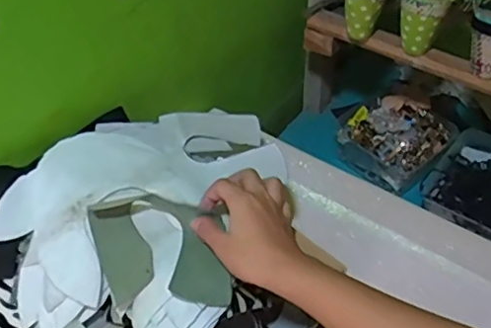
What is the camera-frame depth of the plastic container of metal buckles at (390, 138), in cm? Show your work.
Edge pixels: (350, 109), (427, 171)
Physical size parallel to the image plane ≈ 16.5 cm
Size in pixels = √((427 − 350)² + (171 − 109)²) = 99 px
Focal length ≈ 580 px
Distance = focal length × physical size ÷ size in pixels = 580 × 16.5 ÷ 99 = 96.7 cm
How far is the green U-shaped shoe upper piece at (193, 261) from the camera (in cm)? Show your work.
Edge pixels: (88, 213), (226, 213)
Physical size parallel to the image plane ≈ 12.5 cm
Size in pixels = 226 − 88 = 138 px
Distance = focal length × physical size ÷ size in pixels = 580 × 12.5 ÷ 138 = 52.5 cm
